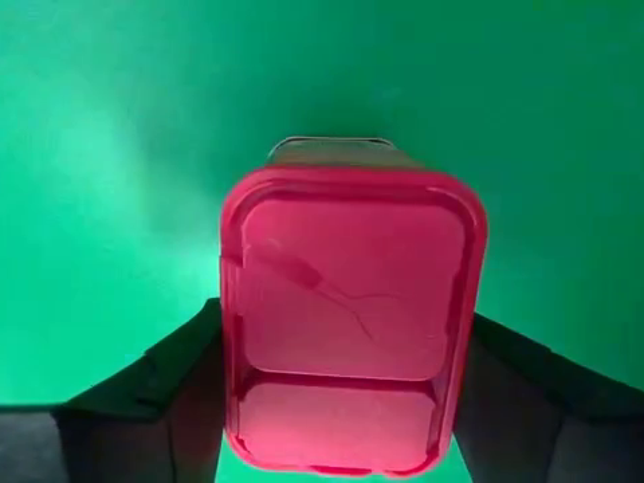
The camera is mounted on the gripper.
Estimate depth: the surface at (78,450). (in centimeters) Maybe 3.8 cm.
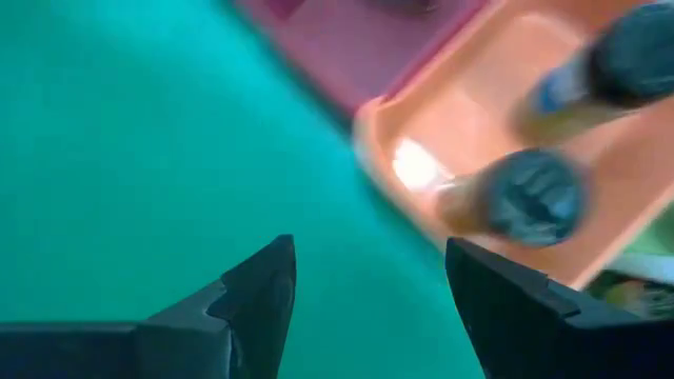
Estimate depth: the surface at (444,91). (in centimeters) Maybe 25.6 cm.
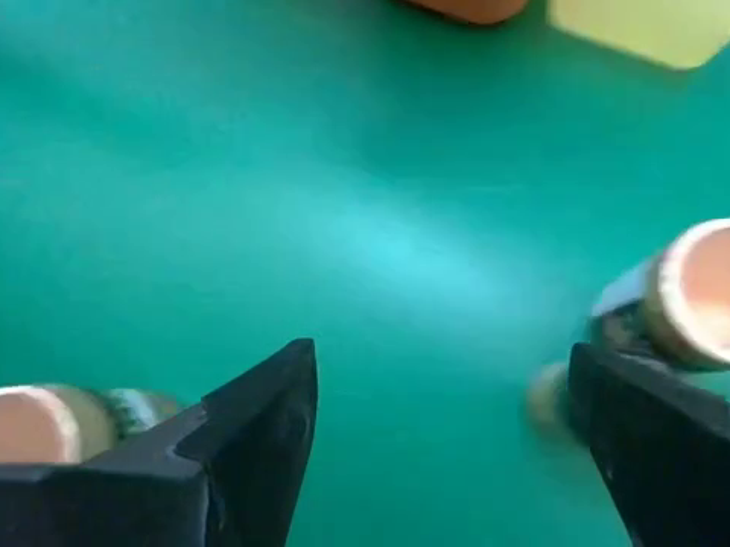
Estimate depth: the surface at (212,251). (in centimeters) Maybe 32.9 cm.
